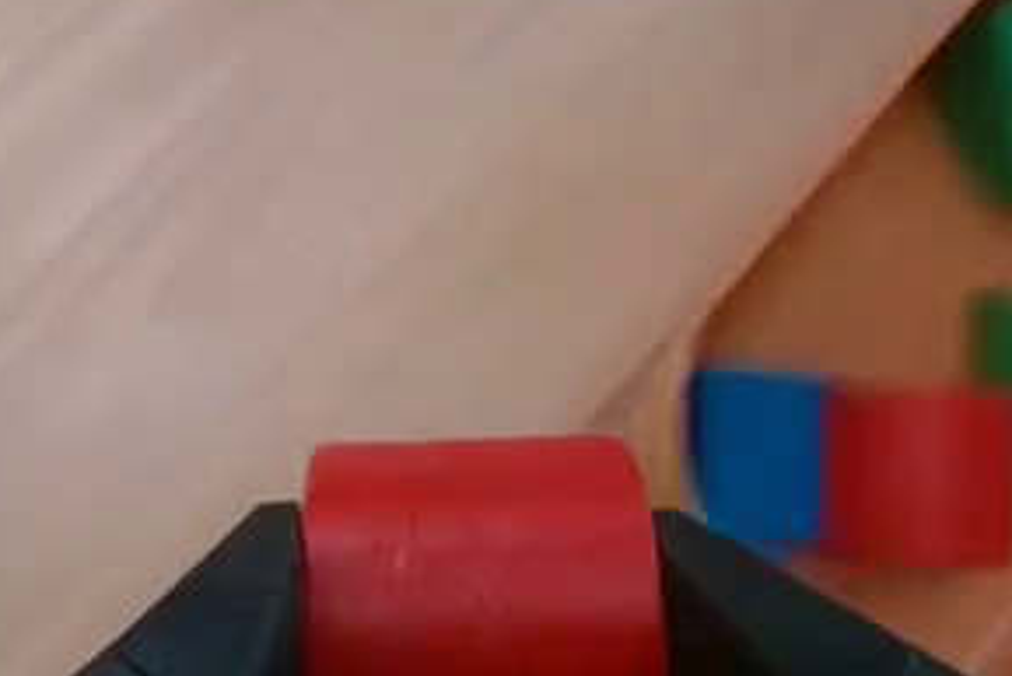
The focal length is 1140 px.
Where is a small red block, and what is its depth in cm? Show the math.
Pixel: (922, 443)
Endpoints: (921, 566), (926, 391)
Apparent span = √((926 - 921)² + (566 - 391)²) = 175 px
Physical span ≈ 3.0 cm
Depth = focal length × physical span / apparent span = 1140 × 3.0 / 175 = 19.5 cm
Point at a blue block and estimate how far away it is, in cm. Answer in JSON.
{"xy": [758, 411], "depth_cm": 19.1}
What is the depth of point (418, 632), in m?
0.09
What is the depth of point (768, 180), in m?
0.23
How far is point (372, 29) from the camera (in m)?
0.22
